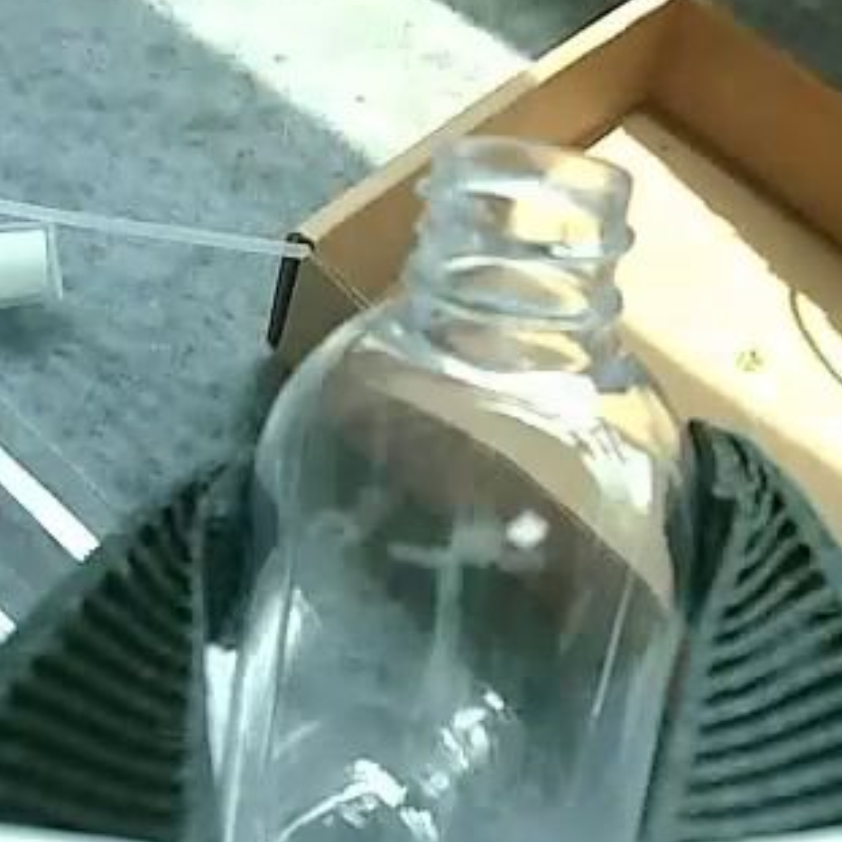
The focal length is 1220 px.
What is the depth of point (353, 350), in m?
0.118
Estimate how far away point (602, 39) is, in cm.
31.5
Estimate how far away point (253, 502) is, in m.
0.118
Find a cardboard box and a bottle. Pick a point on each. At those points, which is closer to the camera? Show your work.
Cardboard box: pixel (832, 299), depth ≈ 33.4 cm
Bottle: pixel (464, 624), depth ≈ 10.8 cm
Compare the depths: 10.8 < 33.4
Closer: bottle
